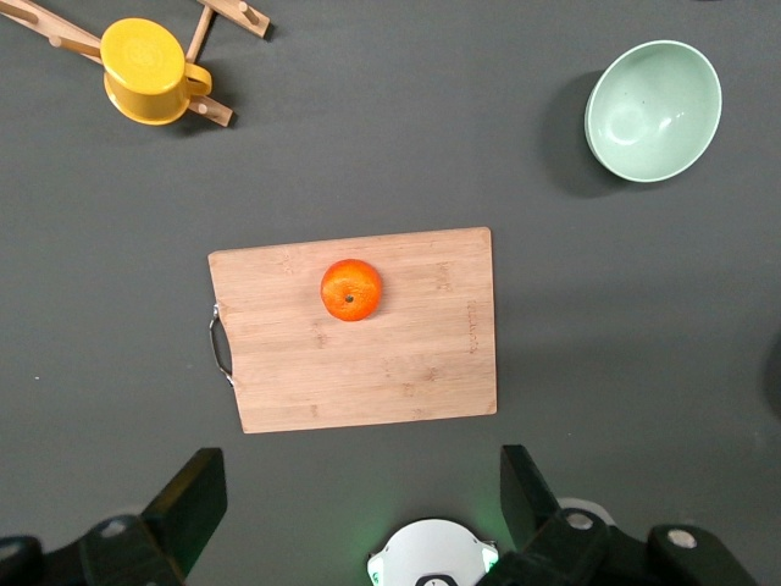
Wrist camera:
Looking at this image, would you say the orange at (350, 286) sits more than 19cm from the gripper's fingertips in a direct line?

yes

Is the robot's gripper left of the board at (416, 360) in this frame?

yes

